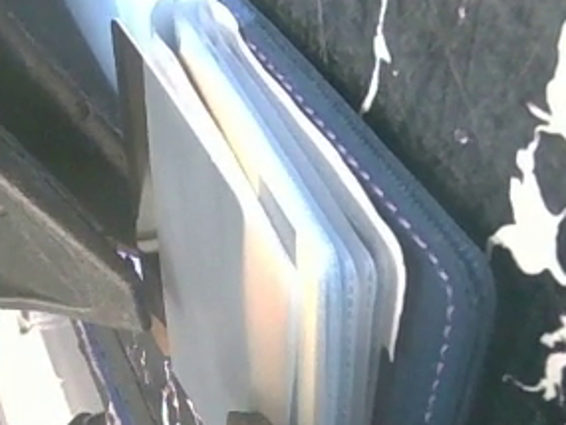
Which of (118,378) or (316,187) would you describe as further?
(118,378)

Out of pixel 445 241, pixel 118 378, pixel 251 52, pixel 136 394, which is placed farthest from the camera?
pixel 118 378

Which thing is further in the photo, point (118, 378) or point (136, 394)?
point (118, 378)

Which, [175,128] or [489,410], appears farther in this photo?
[175,128]

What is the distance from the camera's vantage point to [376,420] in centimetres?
10.8

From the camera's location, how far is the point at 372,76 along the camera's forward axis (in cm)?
10.5

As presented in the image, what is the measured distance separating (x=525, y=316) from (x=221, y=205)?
5.1 centimetres

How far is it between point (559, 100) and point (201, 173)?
6.4 centimetres

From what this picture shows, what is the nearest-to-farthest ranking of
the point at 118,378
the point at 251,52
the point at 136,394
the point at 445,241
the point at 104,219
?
1. the point at 445,241
2. the point at 251,52
3. the point at 104,219
4. the point at 136,394
5. the point at 118,378

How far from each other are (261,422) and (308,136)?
0.05m

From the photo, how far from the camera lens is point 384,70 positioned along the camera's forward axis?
10.2cm

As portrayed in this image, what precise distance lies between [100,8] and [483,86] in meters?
0.10

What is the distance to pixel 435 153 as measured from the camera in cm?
9.6

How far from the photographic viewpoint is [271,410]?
12.9 centimetres

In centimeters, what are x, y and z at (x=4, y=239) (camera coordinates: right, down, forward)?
(-5.6, 0.5, 17.0)

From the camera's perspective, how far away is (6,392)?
2698 mm

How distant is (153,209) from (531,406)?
8.8 centimetres

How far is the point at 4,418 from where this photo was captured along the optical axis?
2.62 metres

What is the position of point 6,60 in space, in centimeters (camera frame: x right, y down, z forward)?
(-5.7, -3.1, 17.6)

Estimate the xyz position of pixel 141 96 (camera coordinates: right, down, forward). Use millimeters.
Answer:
(-24, -20, 149)

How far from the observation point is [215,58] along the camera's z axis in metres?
0.13

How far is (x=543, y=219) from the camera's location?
0.269 feet

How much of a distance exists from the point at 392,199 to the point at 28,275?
0.335 ft
